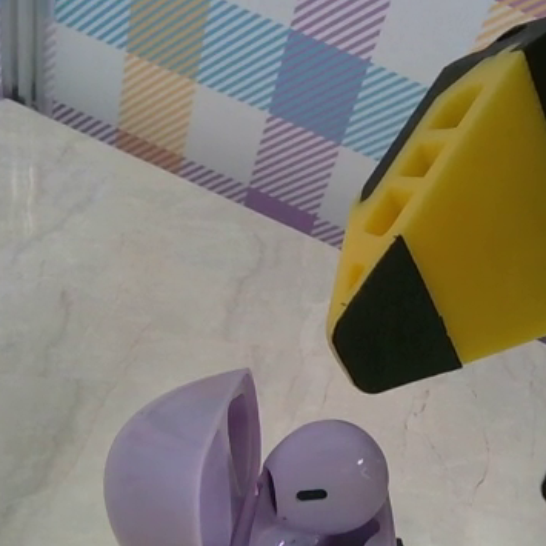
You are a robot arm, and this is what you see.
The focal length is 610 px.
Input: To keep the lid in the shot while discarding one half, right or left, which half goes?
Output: right
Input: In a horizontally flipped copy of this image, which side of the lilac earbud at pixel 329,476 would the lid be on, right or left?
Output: right
